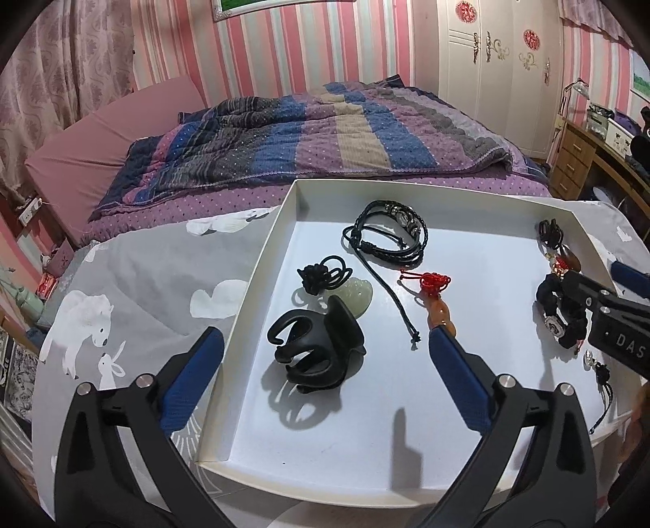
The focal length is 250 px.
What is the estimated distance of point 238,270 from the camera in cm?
20.6

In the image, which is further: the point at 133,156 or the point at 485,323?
the point at 133,156

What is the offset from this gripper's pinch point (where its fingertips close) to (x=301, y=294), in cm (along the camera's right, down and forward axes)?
(-1.7, -0.9, 5.6)

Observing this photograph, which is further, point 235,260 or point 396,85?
point 396,85

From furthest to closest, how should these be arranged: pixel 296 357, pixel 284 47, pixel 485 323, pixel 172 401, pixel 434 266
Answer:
pixel 284 47, pixel 434 266, pixel 485 323, pixel 296 357, pixel 172 401

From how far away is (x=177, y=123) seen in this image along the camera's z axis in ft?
5.41

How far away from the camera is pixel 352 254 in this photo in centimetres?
20.9

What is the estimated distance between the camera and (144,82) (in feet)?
4.12

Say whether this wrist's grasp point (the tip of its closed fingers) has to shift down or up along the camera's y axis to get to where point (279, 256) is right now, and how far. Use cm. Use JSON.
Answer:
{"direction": "up", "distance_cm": 3.7}

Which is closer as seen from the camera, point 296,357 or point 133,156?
point 296,357

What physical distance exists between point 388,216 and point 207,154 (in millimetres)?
1108

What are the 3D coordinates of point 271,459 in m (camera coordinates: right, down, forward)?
(-0.031, 0.115, 0.108)

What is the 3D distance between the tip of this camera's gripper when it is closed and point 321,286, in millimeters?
48

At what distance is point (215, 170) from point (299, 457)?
0.96 m

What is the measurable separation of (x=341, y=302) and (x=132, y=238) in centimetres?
29.0

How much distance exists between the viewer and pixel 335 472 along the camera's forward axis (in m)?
0.10

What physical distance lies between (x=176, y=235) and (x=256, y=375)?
0.19 m

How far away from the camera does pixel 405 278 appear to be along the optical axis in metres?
0.18

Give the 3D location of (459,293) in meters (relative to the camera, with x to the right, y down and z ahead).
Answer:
(0.105, 0.026, 0.175)

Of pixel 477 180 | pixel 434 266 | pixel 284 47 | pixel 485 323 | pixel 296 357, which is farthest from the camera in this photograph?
pixel 284 47

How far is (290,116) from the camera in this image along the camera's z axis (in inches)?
46.66

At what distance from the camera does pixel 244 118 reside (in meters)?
1.22

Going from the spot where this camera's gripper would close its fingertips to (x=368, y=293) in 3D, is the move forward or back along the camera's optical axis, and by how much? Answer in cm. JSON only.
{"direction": "forward", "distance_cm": 4.5}

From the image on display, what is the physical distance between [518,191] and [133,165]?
1829 mm

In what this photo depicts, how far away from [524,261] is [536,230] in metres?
0.06

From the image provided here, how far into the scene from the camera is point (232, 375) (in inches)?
4.92

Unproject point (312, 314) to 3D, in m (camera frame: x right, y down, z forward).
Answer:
(-0.007, 0.031, 0.138)
